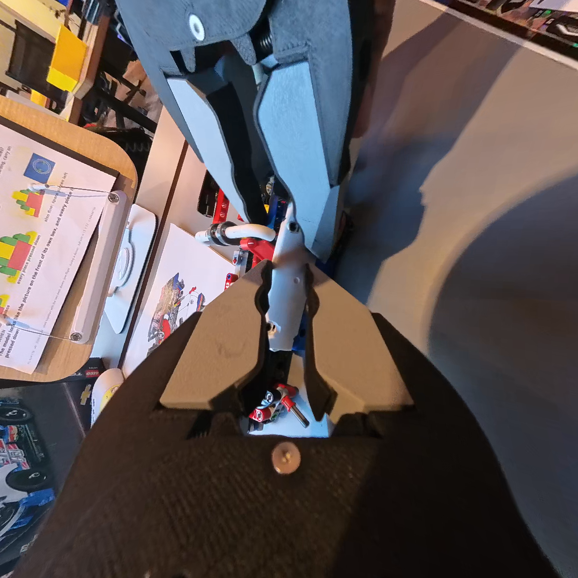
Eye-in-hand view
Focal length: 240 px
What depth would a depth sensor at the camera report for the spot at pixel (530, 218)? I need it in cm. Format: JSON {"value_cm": 11.5}
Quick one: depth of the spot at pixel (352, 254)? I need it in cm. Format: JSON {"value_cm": 17.1}
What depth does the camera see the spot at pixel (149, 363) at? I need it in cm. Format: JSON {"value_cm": 7.5}
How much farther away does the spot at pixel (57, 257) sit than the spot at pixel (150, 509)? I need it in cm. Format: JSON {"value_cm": 27.2}
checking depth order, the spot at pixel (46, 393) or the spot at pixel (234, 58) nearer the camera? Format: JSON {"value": "spot at pixel (234, 58)"}
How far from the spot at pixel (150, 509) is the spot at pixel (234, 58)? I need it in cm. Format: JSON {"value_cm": 15.1}
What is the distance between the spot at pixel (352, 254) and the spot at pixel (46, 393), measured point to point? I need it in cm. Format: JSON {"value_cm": 51.6}
